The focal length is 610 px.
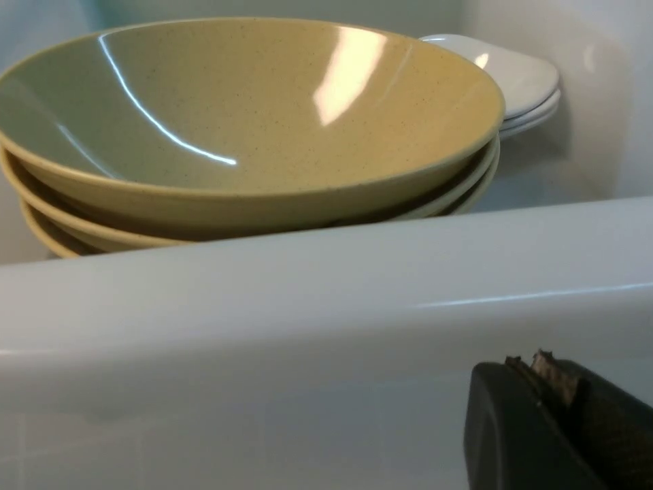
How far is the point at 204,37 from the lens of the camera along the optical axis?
0.346m

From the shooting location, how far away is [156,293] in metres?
0.133

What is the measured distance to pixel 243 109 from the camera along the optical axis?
1.154 feet

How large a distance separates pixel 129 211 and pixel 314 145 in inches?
6.47

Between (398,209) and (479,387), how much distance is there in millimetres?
103

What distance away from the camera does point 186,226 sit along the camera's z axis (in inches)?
7.63

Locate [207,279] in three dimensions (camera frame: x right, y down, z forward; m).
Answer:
(-0.027, 0.008, 0.136)

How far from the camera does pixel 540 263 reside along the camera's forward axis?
138 mm

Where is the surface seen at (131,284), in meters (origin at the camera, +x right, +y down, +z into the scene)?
(-0.043, 0.009, 0.135)

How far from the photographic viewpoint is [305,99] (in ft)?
1.153

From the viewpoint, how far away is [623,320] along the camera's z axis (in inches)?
5.37

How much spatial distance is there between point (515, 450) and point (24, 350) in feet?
0.315

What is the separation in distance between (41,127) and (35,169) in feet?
0.240

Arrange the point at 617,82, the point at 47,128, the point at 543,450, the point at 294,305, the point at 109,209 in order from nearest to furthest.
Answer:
the point at 543,450, the point at 294,305, the point at 109,209, the point at 47,128, the point at 617,82

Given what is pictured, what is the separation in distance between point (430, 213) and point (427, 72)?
4.98 inches

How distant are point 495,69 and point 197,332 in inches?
14.86

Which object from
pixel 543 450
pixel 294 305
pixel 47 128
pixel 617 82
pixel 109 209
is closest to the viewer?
pixel 543 450

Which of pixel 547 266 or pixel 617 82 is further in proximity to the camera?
pixel 617 82

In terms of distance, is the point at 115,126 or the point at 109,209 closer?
the point at 109,209

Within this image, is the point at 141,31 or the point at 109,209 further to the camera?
the point at 141,31

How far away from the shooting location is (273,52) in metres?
0.354

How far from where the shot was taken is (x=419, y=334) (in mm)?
132

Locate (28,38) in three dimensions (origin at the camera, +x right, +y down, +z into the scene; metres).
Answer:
(-0.183, -0.127, 0.371)
